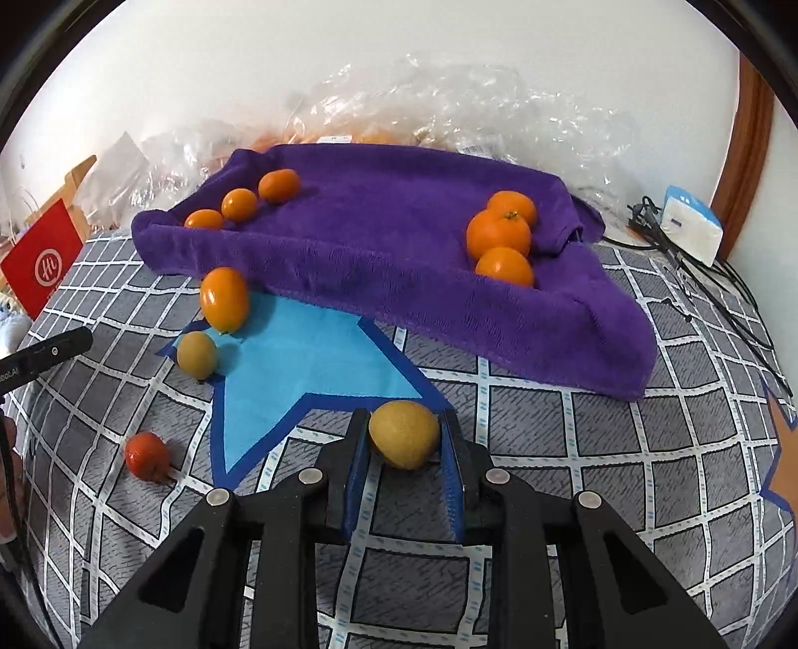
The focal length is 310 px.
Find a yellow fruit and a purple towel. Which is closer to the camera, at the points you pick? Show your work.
Yellow fruit: pixel (405, 431), depth: about 10.2 cm
Purple towel: pixel (369, 239), depth: about 20.7 cm
Comparison: 10.2 < 20.7
Answer: yellow fruit
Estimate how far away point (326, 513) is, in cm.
6.7
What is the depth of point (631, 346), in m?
0.12
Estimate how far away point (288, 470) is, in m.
0.11
